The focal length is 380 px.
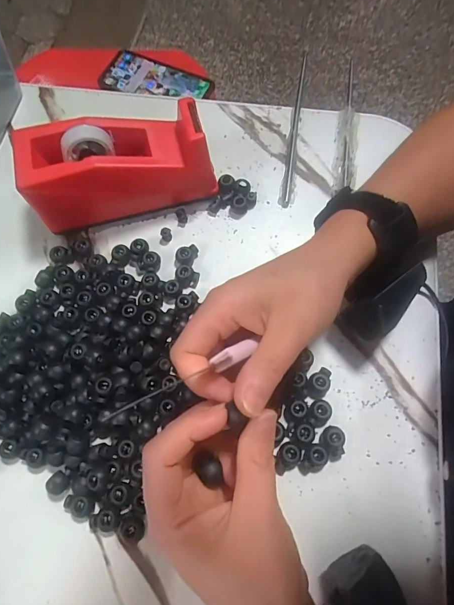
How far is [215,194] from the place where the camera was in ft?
1.12

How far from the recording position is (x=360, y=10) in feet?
4.82

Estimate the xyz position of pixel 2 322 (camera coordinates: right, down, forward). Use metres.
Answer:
(-0.178, 0.016, 0.303)

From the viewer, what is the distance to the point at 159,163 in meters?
0.30

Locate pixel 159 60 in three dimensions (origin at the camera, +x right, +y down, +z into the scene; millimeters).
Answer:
(-104, -371, 589)

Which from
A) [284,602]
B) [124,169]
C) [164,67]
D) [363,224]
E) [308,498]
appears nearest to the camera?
[284,602]

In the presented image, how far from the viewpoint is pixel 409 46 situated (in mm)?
1453

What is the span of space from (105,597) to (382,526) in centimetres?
18.7

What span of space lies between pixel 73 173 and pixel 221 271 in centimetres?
13.5

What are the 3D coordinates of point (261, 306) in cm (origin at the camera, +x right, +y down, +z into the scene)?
(1.8, 0.2, 20.9)

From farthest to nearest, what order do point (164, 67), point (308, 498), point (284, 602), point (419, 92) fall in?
point (419, 92) > point (164, 67) > point (308, 498) > point (284, 602)

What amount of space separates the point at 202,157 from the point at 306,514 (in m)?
0.27

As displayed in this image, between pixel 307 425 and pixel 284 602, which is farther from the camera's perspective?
pixel 307 425

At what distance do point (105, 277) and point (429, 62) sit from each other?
5.456 feet

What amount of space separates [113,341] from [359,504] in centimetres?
20.7

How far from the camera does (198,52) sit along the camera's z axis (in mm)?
1358

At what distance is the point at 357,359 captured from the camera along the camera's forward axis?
0.30 m

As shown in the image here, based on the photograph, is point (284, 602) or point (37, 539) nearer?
point (284, 602)

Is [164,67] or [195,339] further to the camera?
[164,67]

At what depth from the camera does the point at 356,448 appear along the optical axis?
0.27m

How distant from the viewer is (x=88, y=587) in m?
0.25

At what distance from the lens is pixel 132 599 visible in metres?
0.24

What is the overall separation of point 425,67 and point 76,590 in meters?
1.78
